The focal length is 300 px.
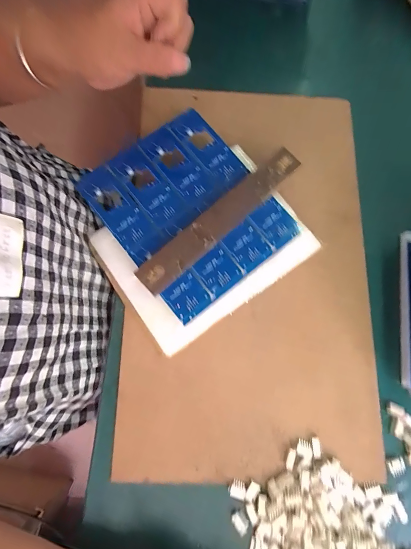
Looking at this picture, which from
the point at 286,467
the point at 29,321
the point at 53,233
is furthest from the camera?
the point at 286,467

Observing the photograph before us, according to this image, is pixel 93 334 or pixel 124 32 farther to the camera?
pixel 93 334

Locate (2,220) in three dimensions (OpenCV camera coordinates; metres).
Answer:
(-0.143, -0.038, 0.213)

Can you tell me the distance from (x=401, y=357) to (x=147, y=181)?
1.104ft

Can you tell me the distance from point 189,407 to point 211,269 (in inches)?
5.49

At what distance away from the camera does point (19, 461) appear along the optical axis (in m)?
0.907

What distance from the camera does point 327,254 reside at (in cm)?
34.2

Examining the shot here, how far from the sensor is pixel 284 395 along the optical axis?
1.019ft

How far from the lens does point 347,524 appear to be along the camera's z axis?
0.903 feet

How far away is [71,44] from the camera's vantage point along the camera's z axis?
0.249m

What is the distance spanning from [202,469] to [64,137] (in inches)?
20.11

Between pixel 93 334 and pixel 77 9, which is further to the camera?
pixel 93 334

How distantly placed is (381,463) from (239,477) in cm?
13.9

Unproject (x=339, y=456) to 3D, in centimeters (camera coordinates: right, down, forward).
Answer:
(13.0, 17.5, 29.2)

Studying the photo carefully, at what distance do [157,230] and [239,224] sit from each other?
8.6 cm

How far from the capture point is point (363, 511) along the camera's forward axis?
0.283 m

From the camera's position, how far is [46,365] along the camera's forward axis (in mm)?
246

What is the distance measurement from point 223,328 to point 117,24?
10.86 inches

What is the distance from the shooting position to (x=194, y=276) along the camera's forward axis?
30.8 centimetres

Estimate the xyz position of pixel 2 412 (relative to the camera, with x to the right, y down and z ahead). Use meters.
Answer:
(-0.143, 0.096, 0.212)

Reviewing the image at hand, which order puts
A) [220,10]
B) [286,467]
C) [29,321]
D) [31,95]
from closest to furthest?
[29,321], [286,467], [31,95], [220,10]

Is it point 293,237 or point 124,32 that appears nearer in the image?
point 124,32

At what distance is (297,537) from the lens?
27.2 cm
